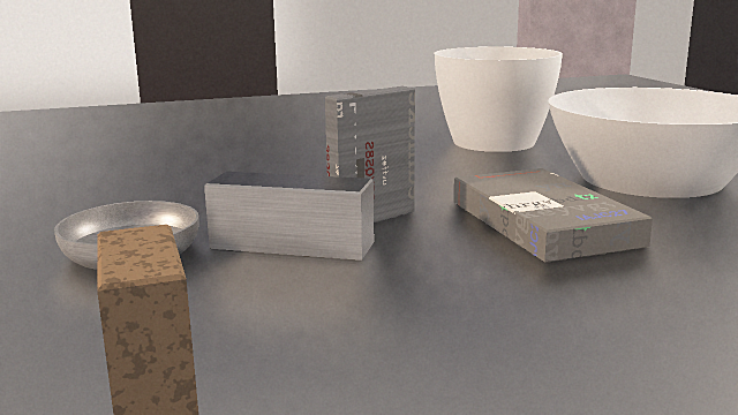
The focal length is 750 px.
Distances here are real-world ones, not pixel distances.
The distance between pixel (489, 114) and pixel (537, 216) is 6.7 inches.
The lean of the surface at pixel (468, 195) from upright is 1°.
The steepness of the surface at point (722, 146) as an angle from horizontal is 66°.
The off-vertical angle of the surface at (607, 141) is 23°.
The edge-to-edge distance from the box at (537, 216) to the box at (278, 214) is 2.3 inches.
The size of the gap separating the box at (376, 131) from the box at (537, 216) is 1.0 inches.
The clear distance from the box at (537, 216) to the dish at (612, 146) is 0.9 inches.
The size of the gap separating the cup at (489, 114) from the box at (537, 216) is 3.5 inches.
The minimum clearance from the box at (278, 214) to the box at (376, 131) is 0.4 inches.
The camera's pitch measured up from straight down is 72°.
